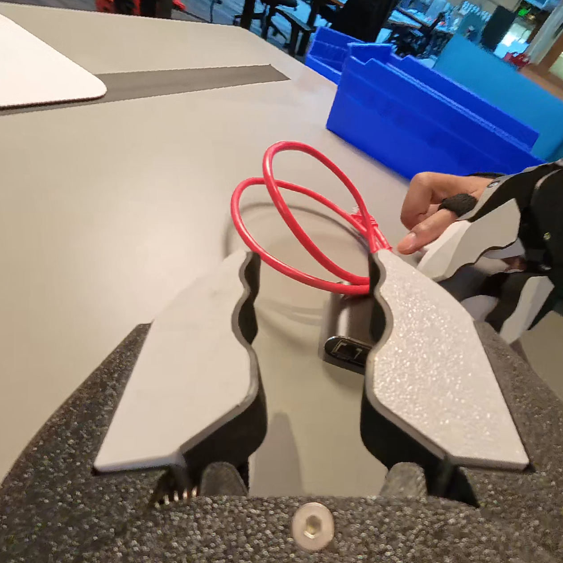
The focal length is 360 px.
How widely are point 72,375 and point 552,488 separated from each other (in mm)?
178

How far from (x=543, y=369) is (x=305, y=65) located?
2.163 feet

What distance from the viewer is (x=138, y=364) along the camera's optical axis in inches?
3.27

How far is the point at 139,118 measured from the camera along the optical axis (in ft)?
1.113

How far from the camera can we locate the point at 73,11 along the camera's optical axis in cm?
45.7

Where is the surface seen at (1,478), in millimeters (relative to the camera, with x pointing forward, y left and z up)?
(138, 98, -70)

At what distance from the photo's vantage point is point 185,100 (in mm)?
401

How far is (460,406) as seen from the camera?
68mm

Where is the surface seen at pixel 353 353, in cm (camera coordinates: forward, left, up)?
(21.6, -4.5, -4.4)

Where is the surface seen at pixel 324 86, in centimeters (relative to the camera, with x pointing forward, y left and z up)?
(64.5, -8.3, 35.4)

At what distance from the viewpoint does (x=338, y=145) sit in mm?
470

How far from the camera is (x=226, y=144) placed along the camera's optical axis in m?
0.366

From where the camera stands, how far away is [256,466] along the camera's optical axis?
166mm

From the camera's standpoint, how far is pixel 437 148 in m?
0.430
